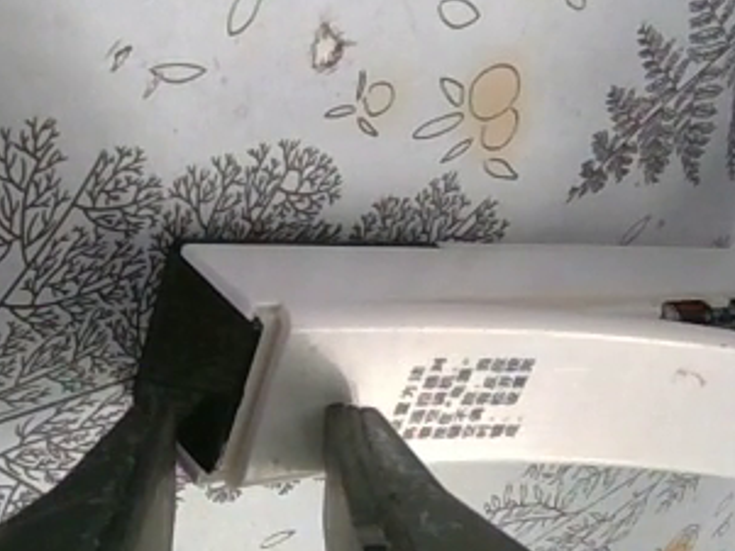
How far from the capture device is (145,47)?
5.19 inches

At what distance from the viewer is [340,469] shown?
122 mm

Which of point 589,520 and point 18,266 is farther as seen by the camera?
point 589,520

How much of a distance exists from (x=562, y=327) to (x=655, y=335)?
0.02 m

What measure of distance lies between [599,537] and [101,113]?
7.80 inches

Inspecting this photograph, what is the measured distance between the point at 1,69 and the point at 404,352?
0.219 feet

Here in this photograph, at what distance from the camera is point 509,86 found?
0.18 m

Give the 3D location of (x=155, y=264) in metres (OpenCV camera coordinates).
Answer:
(-0.031, -0.002, 0.148)

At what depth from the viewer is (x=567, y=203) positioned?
202 millimetres

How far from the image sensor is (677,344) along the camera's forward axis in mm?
180

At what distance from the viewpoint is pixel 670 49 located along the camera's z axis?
200 mm

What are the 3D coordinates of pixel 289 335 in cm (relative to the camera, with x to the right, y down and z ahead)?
(-1.1, 0.8, 13.7)

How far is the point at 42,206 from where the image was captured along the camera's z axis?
0.13 m

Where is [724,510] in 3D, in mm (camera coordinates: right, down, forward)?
(106, 71, 324)

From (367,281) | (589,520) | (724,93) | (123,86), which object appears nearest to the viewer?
(123,86)

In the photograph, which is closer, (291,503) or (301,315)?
(301,315)

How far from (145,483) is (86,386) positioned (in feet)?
0.15

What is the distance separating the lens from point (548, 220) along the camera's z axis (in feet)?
0.66

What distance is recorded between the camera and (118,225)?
0.465 ft

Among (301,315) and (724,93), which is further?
(724,93)

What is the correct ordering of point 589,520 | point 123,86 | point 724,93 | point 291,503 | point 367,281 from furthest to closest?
point 589,520
point 724,93
point 291,503
point 367,281
point 123,86

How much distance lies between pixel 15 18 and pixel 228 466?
65 millimetres

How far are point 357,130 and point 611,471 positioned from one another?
0.14 m
